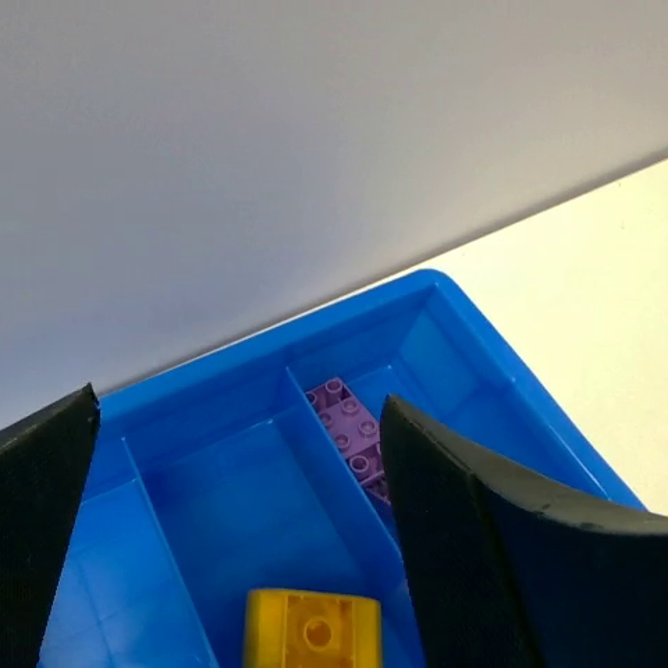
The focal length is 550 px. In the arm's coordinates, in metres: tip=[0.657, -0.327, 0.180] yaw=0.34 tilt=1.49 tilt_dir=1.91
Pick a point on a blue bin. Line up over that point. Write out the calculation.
Blue bin: at (223, 494)
Where the gripper would land: (225, 542)
Gap right in the picture ≈ -0.003 m
Gap up in the picture ≈ 0.023 m
Picture right, in the arm's axes = (cos(yaw), sin(yaw)) = (cos(0.34), sin(0.34)) = (0.943, 0.333)
Picture up, in the arm's axes = (-sin(yaw), cos(yaw)) = (-0.333, 0.943)
Move = gap right · picture right + gap up · picture up = -0.003 · (0.943, 0.333) + 0.023 · (-0.333, 0.943) = (-0.010, 0.021) m
New position = tip + move = (0.657, -0.327) + (-0.010, 0.021) = (0.647, -0.306) m
Length of the move = √((-0.010)² + 0.021²) = 0.023 m
Already lined up (within 0.02 m)? 0.023 ≥ 0.02, so no
